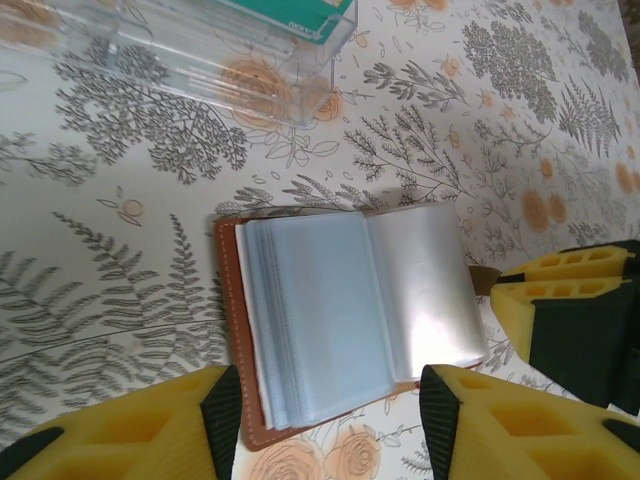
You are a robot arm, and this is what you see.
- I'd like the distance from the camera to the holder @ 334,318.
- It's about 19.4 cm away.
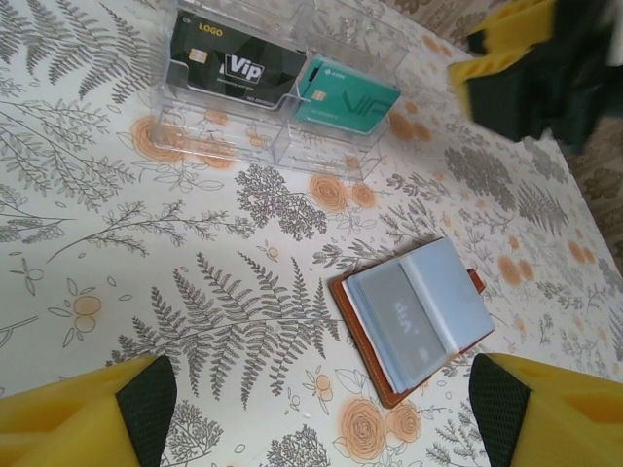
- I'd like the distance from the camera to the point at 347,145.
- It's about 38.8 cm away.
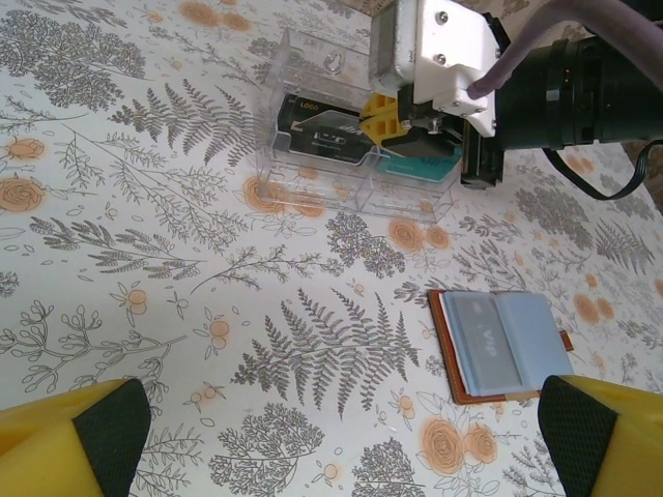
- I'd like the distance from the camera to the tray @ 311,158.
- It's about 36.8 cm away.
